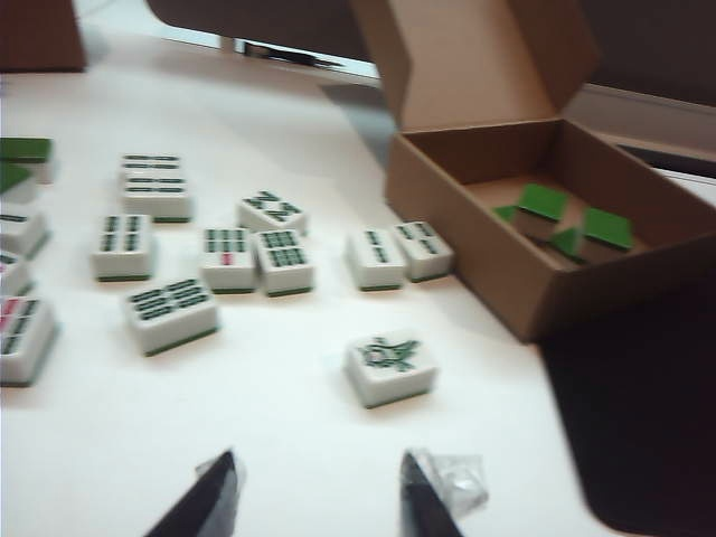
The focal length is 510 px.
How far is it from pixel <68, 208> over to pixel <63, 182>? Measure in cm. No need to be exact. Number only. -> 4
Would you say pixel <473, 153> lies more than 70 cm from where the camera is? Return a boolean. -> False
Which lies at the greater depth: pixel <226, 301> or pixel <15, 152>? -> pixel <15, 152>
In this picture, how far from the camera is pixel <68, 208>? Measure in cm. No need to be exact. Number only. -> 37
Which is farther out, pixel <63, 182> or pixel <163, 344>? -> pixel <63, 182>
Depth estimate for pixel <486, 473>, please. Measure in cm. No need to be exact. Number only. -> 25
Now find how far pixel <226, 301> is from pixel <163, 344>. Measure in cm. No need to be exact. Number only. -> 5
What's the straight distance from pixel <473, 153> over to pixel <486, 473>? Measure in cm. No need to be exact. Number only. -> 30
